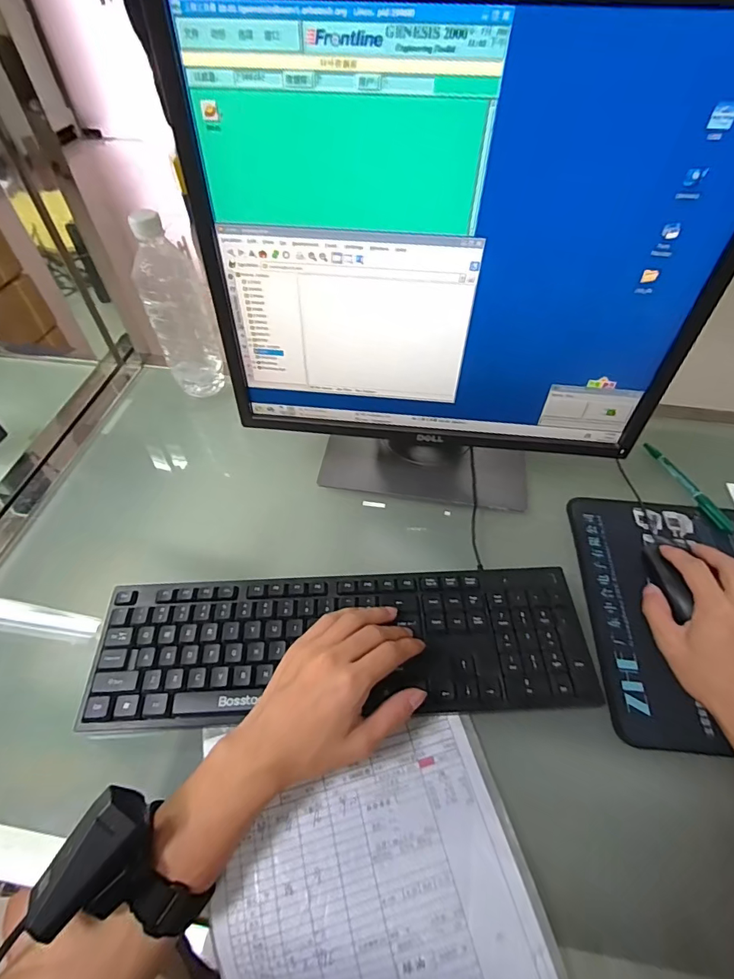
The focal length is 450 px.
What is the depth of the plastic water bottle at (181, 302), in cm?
57.4
